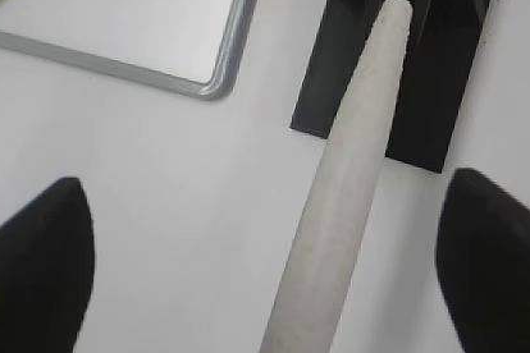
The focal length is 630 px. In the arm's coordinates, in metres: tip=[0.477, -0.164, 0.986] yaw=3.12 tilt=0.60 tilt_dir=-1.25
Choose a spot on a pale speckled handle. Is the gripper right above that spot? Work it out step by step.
Pale speckled handle: at (315, 283)
Where the gripper would land: (309, 209)
Offset right in the picture ≈ 0.001 m
Offset up in the picture ≈ -0.020 m
Picture right, in the arm's axes = (cos(yaw), sin(yaw)) = (cos(3.12), sin(3.12)) = (-1.000, 0.022)
Picture up, in the arm's axes = (-sin(yaw), cos(yaw)) = (-0.022, -1.000)
Move = offset right · picture right + offset up · picture up = 0.001 · (-1.000, 0.022) + (-0.020) · (-0.022, -1.000) = (-0.001, 0.020) m
New position = tip + move = (0.477, -0.164) + (-0.001, 0.020) = (0.476, -0.144) m
Distance to move = √((-0.001)² + 0.020²) = 0.02002 m
Lined up (within 0.02 m)? 0.02002 ≥ 0.02, so no
